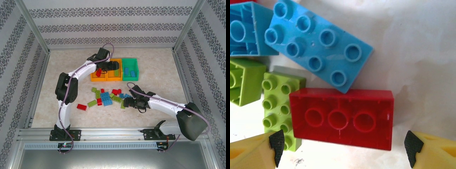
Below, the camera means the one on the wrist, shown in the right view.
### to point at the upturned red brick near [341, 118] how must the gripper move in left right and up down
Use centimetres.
left by 0.2, up by 1.4

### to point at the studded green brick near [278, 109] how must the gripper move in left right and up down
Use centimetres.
left by 5.3, up by 0.7

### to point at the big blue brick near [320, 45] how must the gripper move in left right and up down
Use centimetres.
left by 1.4, up by 5.8

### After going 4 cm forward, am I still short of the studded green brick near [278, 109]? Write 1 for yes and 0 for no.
0

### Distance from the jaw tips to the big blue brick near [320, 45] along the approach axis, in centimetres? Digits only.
1.6

